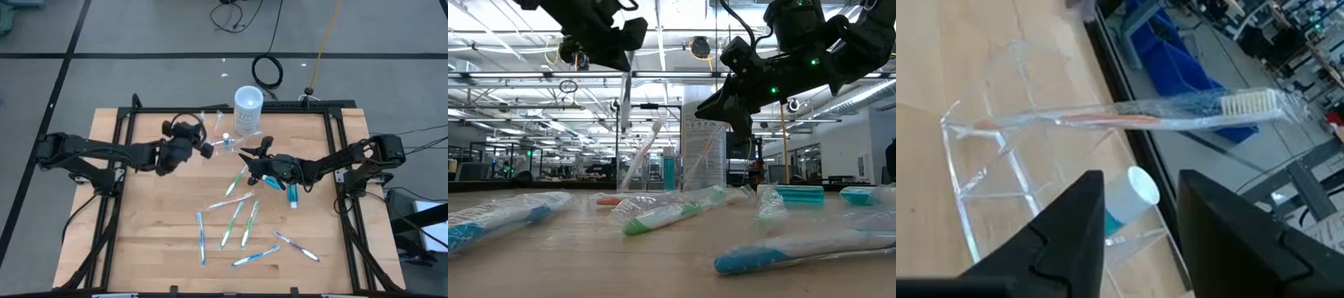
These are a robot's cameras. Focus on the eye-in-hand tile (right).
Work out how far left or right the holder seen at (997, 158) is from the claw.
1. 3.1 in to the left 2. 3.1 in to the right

1

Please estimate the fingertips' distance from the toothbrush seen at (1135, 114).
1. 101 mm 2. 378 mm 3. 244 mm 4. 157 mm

4

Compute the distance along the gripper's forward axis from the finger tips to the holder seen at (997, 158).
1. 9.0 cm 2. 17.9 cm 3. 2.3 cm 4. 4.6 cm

2

